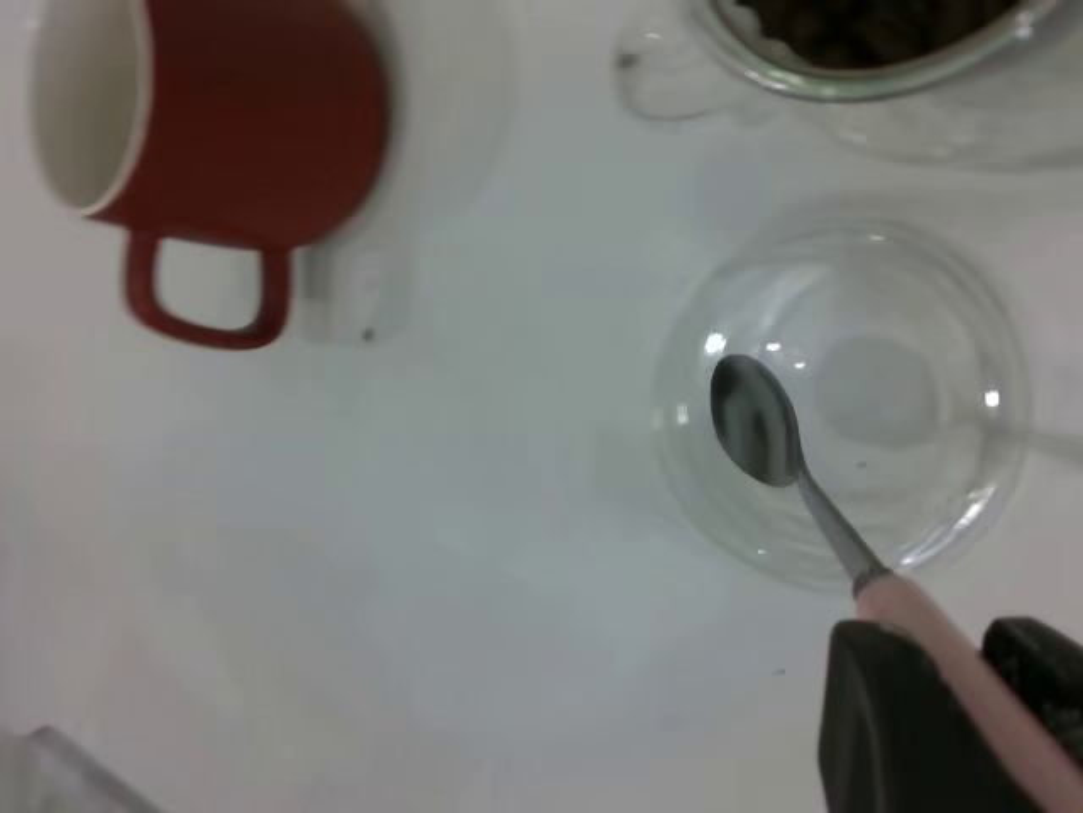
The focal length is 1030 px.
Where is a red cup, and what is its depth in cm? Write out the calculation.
Pixel: (220, 122)
Opposite edges: (44, 175), (378, 175)
Span in the image = 378 - 44 = 334 px
Real span: about 10.4 cm
Depth = focal length * real span / span in the image = 1030 * 10.4 / 334 = 32.1 cm
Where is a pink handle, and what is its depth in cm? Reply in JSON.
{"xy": [984, 698], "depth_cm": 12.3}
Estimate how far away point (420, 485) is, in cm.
35.0
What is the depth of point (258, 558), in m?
0.416
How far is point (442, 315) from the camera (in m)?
0.337
